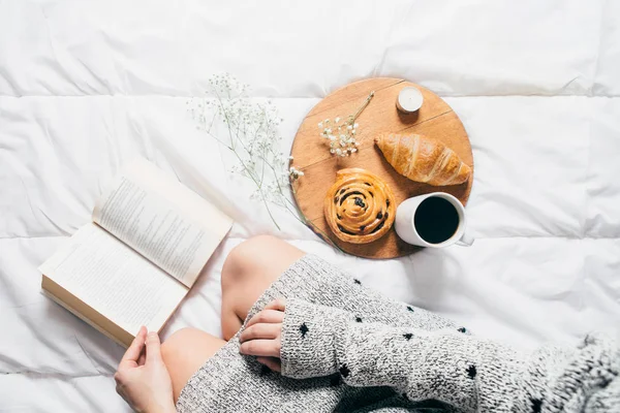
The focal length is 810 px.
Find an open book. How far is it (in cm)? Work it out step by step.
Position in the image: (134, 254)
Endpoints: (76, 314), (194, 194)
Size in the image = sqrt((194 - 76)^2 + (314 - 194)^2) = 168 px
Actual size ≈ 23.7 cm
Distance from the camera = focal length * actual size / size in the image = 810 * 23.7 / 168 = 114.3 cm
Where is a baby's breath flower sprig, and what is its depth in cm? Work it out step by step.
Position in the image: (251, 141)
Endpoints: (210, 80), (336, 247)
Size in the image = sqrt((336 - 210)^2 + (247 - 80)^2) = 209 px
Actual size ≈ 30.5 cm
Distance from the camera = focal length * actual size / size in the image = 810 * 30.5 / 209 = 118.2 cm
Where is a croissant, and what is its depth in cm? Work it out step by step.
Position in the image: (423, 159)
Endpoints: (375, 140), (468, 177)
Size in the image = sqrt((468 - 375)^2 + (177 - 140)^2) = 100 px
Actual size ≈ 13.6 cm
Distance from the camera = focal length * actual size / size in the image = 810 * 13.6 / 100 = 110.2 cm
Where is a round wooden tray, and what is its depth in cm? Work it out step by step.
Position in the image: (370, 154)
Endpoints: (300, 208), (442, 100)
Size in the image = sqrt((442 - 300)^2 + (208 - 100)^2) = 178 px
Actual size ≈ 25.1 cm
Distance from the camera = focal length * actual size / size in the image = 810 * 25.1 / 178 = 114.2 cm
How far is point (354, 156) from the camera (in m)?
1.128
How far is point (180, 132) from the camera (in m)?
1.179
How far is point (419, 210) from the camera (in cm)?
108.0
